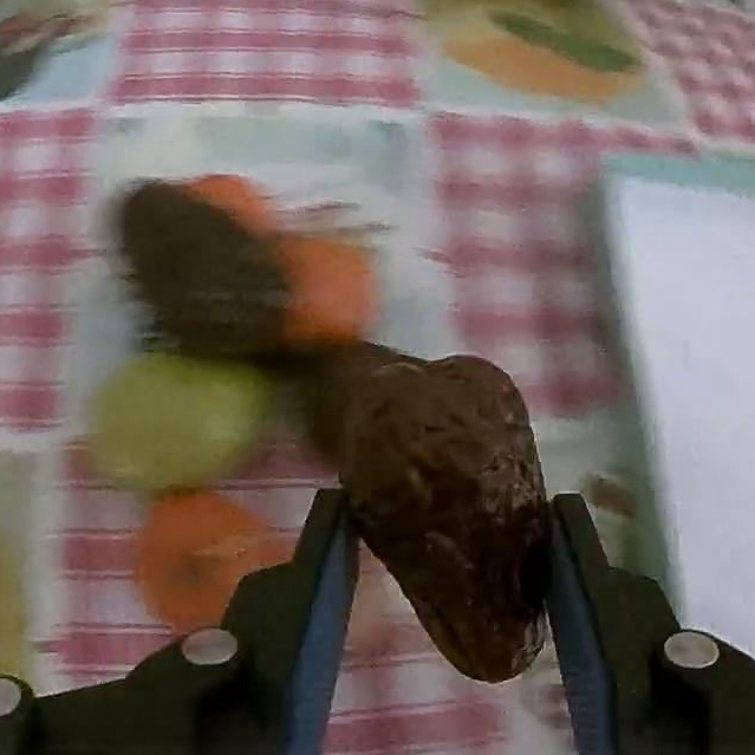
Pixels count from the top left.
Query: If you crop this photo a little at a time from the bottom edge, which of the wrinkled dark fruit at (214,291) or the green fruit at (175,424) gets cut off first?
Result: the green fruit
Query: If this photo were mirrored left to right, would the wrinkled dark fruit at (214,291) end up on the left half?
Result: no
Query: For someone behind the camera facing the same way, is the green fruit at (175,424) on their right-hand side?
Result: no
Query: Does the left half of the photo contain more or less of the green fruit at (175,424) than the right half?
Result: more
